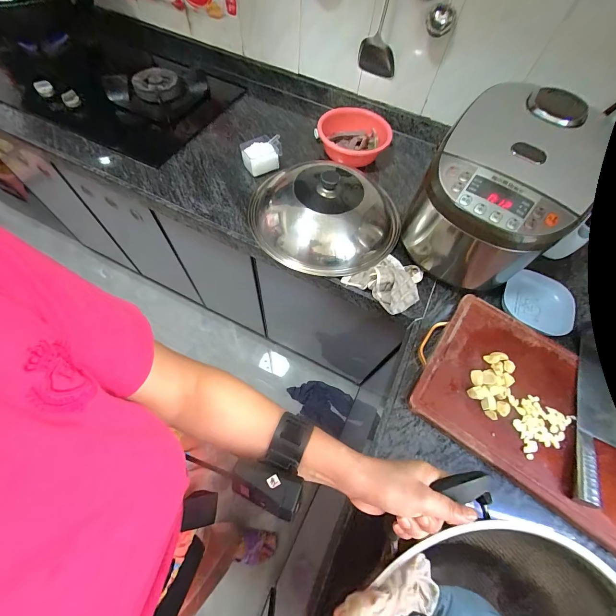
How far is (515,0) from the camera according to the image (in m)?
0.669

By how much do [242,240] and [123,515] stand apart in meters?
0.562

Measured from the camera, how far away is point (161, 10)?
937mm

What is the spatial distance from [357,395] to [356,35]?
3.962 ft

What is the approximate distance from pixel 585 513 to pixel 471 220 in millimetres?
482

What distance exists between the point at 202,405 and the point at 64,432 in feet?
0.482

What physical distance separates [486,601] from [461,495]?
0.876 ft

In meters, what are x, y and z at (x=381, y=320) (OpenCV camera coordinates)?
(0.339, 0.056, 1.328)

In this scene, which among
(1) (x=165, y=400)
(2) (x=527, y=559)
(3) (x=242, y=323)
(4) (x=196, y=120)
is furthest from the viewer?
(3) (x=242, y=323)

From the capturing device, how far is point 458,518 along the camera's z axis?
270 millimetres

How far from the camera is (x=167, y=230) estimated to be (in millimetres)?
894

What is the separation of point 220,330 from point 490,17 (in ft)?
4.384

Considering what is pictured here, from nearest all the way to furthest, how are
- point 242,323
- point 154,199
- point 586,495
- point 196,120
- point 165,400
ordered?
point 165,400 → point 586,495 → point 154,199 → point 196,120 → point 242,323

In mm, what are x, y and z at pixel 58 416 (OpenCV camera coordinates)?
(-136, 59, 158)

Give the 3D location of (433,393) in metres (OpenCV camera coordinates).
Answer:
(0.223, 0.151, 0.511)

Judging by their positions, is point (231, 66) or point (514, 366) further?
point (231, 66)

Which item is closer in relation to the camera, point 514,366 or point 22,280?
point 22,280

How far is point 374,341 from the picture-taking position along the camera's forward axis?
4.410 feet

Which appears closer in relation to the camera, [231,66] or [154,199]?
[154,199]

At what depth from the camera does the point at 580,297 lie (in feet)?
2.141

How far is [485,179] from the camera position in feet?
1.564

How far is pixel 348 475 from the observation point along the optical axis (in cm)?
28.0

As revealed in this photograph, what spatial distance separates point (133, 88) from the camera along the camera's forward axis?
0.820m
